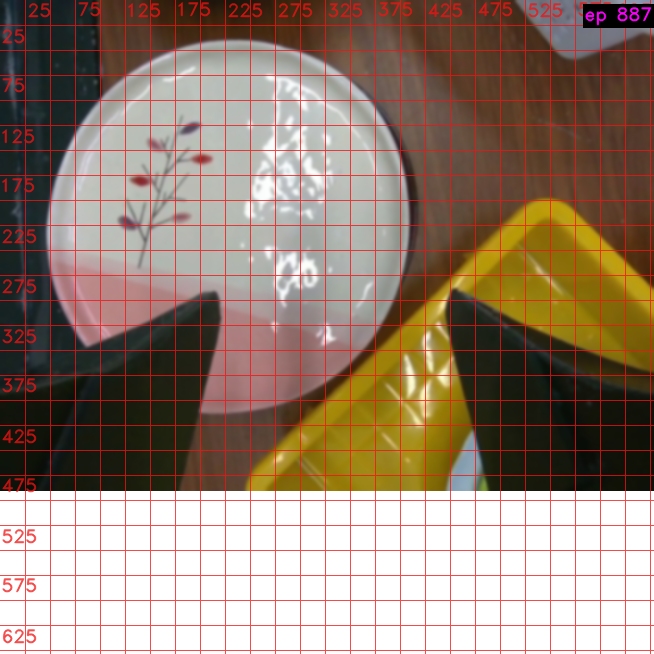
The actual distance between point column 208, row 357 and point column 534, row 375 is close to 10.0 centimetres.
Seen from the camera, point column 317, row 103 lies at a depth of 22.6 centimetres.
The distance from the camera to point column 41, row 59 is 30.0 centimetres.
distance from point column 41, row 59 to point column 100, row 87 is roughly 4.9 centimetres
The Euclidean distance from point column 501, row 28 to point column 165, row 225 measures 27.3 centimetres.
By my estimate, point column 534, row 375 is 8.2 centimetres from the camera.
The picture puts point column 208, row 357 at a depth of 13.6 centimetres.
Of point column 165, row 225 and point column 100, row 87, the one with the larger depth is point column 100, row 87.
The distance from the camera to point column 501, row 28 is 29.2 centimetres.
